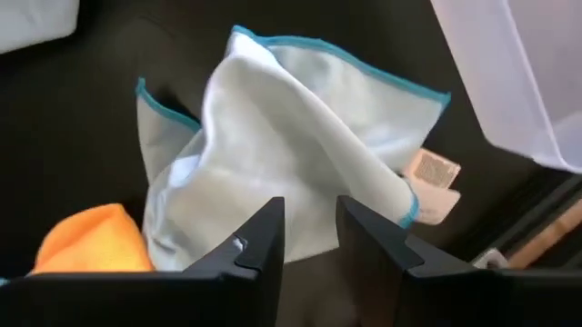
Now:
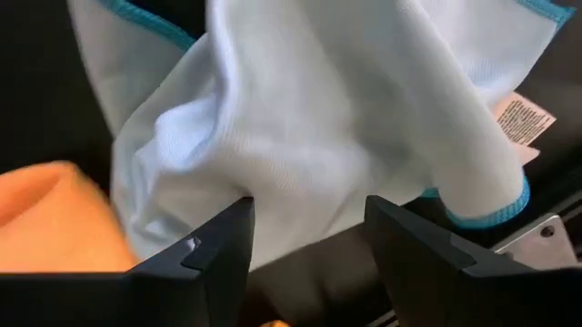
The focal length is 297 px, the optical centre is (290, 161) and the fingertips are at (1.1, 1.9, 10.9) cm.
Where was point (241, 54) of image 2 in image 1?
[217, 125]
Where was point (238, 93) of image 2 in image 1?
[213, 145]
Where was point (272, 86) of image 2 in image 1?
[240, 141]
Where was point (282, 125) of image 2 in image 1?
[246, 163]
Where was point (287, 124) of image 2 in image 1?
[250, 163]
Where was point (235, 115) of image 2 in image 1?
[211, 157]
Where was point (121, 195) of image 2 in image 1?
[148, 222]
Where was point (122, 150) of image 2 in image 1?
[153, 191]
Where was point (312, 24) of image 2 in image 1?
[261, 110]
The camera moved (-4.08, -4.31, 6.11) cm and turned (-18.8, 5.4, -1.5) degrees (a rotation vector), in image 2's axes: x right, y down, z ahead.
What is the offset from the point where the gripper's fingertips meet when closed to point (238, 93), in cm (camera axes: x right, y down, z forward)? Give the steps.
Same point in image 1: (213, 145)
Lens distortion: small
Without the rotation = (213, 145) rotated by (18.8, -5.4, 1.5) degrees = (176, 37)
Parallax in x = 176 − 238 = -62 px
Pixels from centre = 176 − 290 = -114 px
Depth = (focal length × move right − pixels from centre × move ahead) / parallax = (297 × (-4.08) − (-114) × 6.11) / (-62) = (-1211.76 − (-696.54)) / (-62) = -515.22 / (-62) = 8.3 cm
Right of the camera = (x − centre x) × depth / focal length = (238 − 290) × 8.3 / 297 = -1.5 cm
Down from the camera = (y − centre y) × depth / focal length = (93 − 161) × 8.3 / 297 = -1.9 cm
Offset = (right, down, depth) − fingertips = (-1.5, -1.9, 8.3) − (1.1, 1.9, 10.9) = (-2.6, -3.8, -2.6) cm
Would the fingertips close on that exact spot? no
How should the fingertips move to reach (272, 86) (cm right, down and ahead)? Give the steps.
Same point in image 1: (240, 141)
Lens distortion: small
Without the rotation = (240, 141) rotated by (18.8, -5.4, 1.5) degrees = (207, 33)
Parallax in x = 207 − 272 = -65 px
Pixels from centre = 207 − 290 = -83 px
Depth = (focal length × move right − pixels from centre × move ahead) / parallax = (297 × (-4.08) − (-83) × 6.11) / (-65) = (-1211.76 − (-507.13)) / (-65) = -704.63 / (-65) = 10.8 cm
Right of the camera = (x − centre x) × depth / focal length = (272 − 290) × 10.8 / 297 = -0.7 cm
Down from the camera = (y − centre y) × depth / focal length = (86 − 161) × 10.8 / 297 = -2.7 cm
Offset = (right, down, depth) − fingertips = (-0.7, -2.7, 10.8) − (1.1, 1.9, 10.9) = (-1.8, -4.6, -0.1) cm
Would the fingertips close on that exact spot? no
